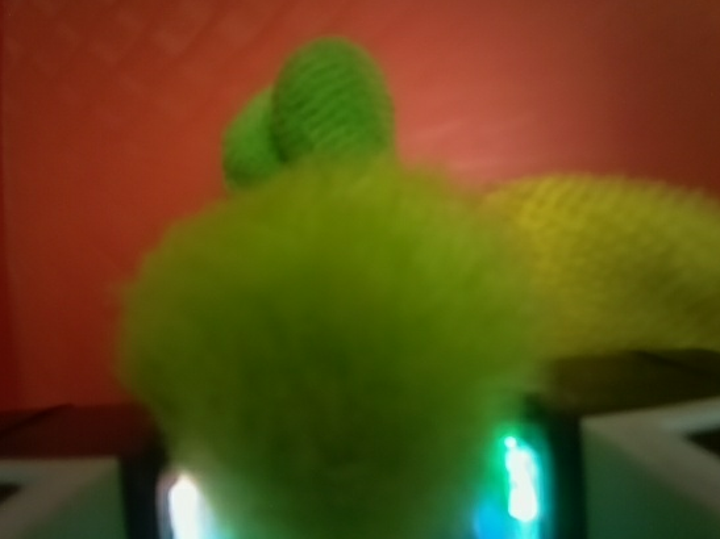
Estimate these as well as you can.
Input: Depth reading at the tray at 123,122 in centimetres? Tell me briefly.
Output: 9.0 cm.
Input: Quick sanity check: point 628,129 more than 6 cm out from the camera?
Output: Yes
Input: Need depth of point 407,24 from the camera. Give it in centimetres. Tell me briefly.
Output: 9.0 cm or so.
Input: Along the viewing direction, how far away is point 144,82 in centimetres? Tell me briefly.
Output: Close to 8.9 cm.
Input: Find the distance between the tray at 123,122 and point 123,214. Give it in centimetres. Tell me briefly.
Output: They're about 2.0 cm apart.
Input: How far is point 123,214 from where the picture was taken in centimetres? Tell me briefly.
Output: About 9.0 cm from the camera.
